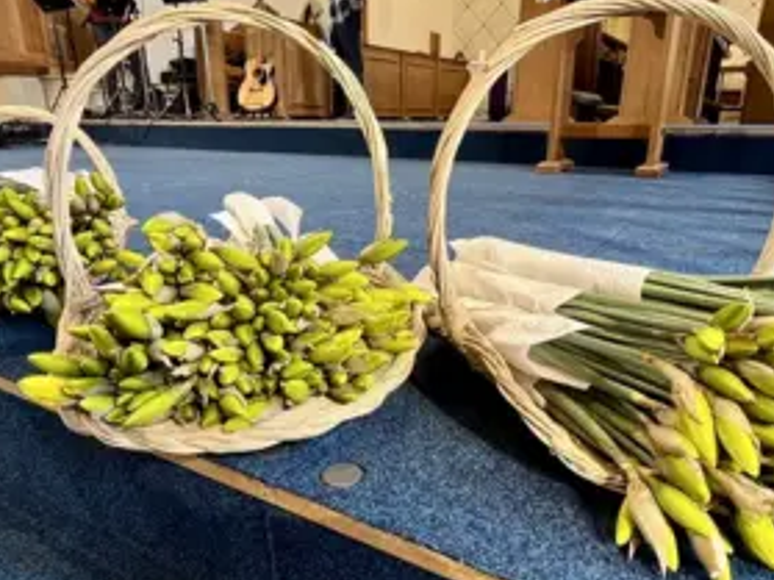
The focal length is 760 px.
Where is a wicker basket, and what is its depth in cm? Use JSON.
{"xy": [473, 104], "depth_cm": 55.3}
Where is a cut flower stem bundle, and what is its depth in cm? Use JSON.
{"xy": [753, 403], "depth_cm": 46.9}
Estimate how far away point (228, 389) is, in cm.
53.3
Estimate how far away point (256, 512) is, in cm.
56.0
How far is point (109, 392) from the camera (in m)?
0.52
